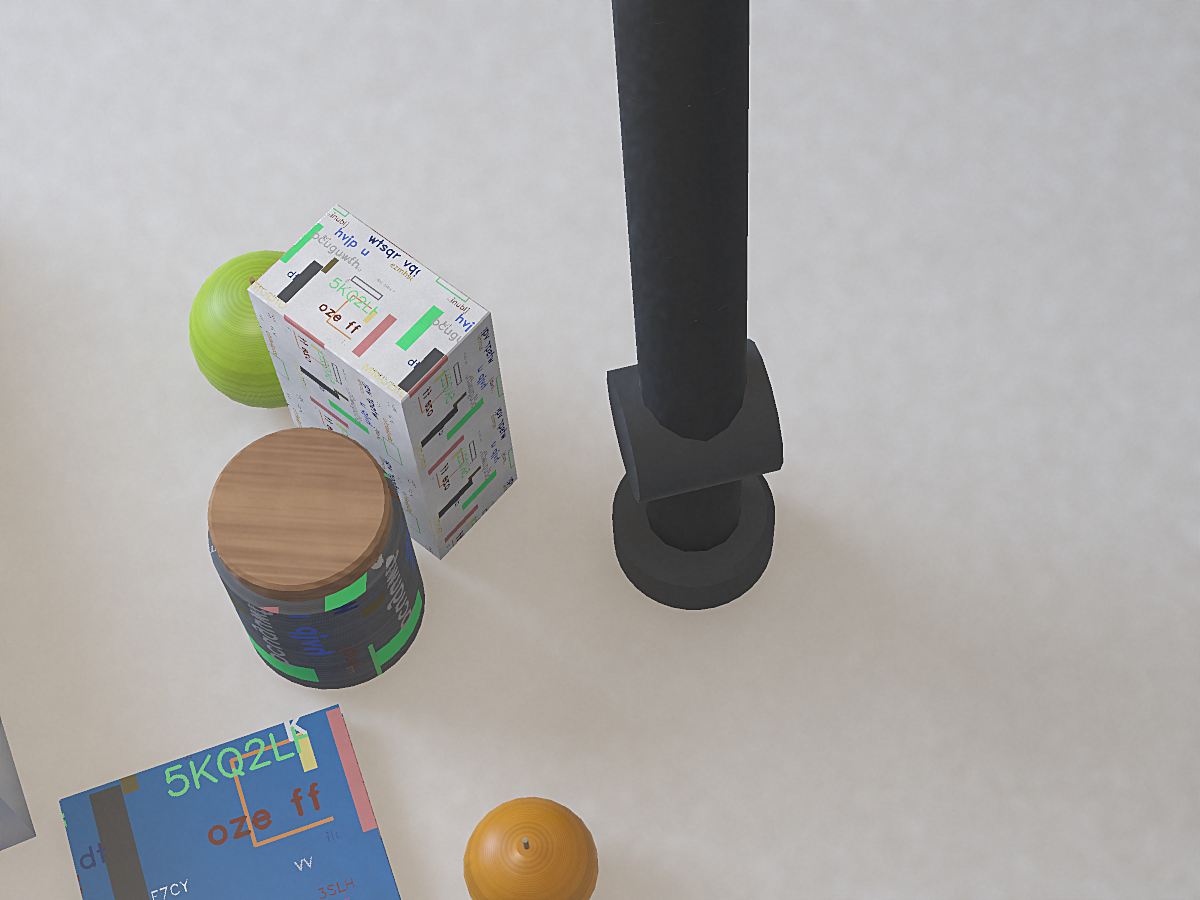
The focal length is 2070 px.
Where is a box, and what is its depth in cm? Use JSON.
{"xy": [391, 370], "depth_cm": 88.2}
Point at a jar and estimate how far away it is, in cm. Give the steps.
Position in the image: (316, 557)
Edge pixels: (231, 599), (404, 516)
Span in pixels = sqrt((404 - 231)^2 + (599 - 516)^2) = 192 px
Physical span: about 8.4 cm
Depth = focal length * physical span / span in pixels = 2070 * 8.4 / 192 = 90.6 cm
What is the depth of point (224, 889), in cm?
92.8
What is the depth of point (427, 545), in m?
1.011
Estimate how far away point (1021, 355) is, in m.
1.057
